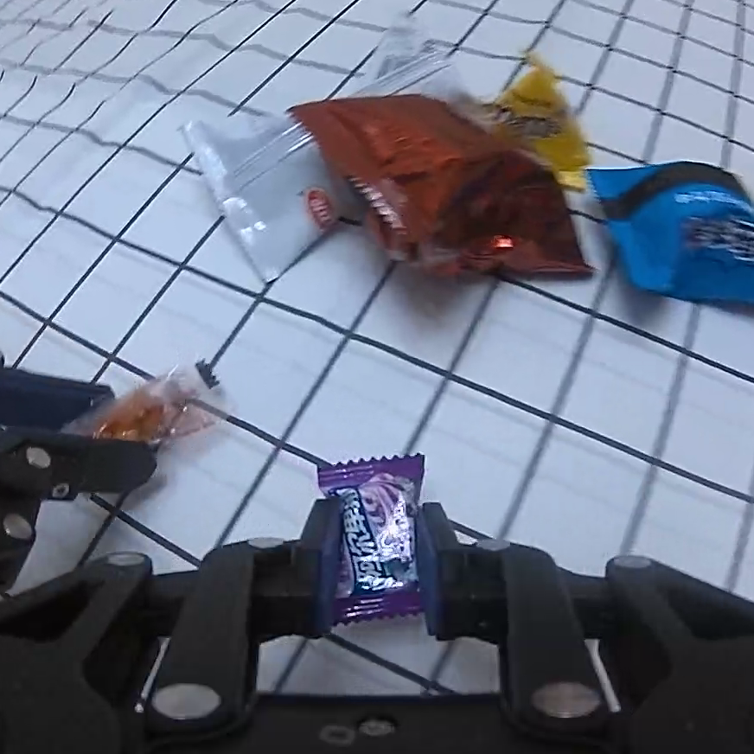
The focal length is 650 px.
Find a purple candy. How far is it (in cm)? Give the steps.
Position in the image: (380, 493)
Endpoints: (369, 460), (388, 616)
Size in pixels = √((388 - 369)² + (616 - 460)²) = 157 px
Real size ≈ 3.4 cm
Depth = focal length · real size / size in pixels = 650 · 3.4 / 157 = 14.1 cm
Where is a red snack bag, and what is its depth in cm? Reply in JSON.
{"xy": [457, 200], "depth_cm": 18.3}
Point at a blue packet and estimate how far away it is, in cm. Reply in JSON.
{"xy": [687, 227], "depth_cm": 20.0}
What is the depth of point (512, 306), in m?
0.229
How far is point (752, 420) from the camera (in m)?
0.202
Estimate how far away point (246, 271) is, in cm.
24.2
